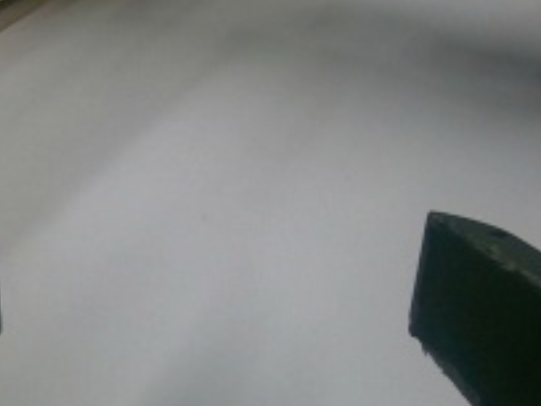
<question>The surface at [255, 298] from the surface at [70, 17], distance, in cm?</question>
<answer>20.3 centimetres.</answer>
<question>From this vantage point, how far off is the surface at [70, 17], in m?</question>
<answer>0.313 metres.</answer>
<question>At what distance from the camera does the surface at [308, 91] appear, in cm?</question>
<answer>31.0 centimetres.</answer>
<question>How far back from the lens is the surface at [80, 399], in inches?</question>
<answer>6.8 inches.</answer>
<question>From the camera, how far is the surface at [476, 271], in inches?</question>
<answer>3.6 inches.</answer>
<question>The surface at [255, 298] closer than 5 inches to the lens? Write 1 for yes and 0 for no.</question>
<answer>0</answer>
